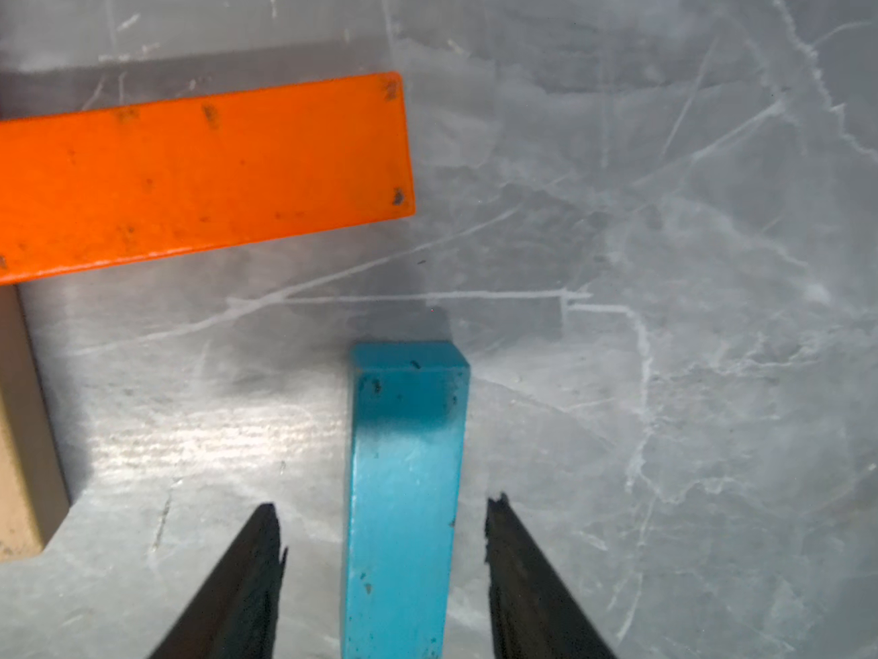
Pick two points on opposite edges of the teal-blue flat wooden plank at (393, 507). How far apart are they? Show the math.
True size ≈ 2.9 cm
Opposite edges: (347, 506), (457, 510)
Size in the image = √((457 - 347)² + (510 - 506)²) = 110 px
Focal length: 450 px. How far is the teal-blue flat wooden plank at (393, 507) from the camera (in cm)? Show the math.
Distance from the camera = focal length × true size / size in the image = 450 × 2.9 / 110 = 11.9 cm
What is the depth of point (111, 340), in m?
0.113
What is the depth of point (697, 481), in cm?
15.4
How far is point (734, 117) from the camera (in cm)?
12.6
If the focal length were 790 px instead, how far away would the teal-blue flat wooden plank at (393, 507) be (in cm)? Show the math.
Distance from the camera = focal length × true size / size in the image = 790 × 2.9 / 110 = 20.8 cm
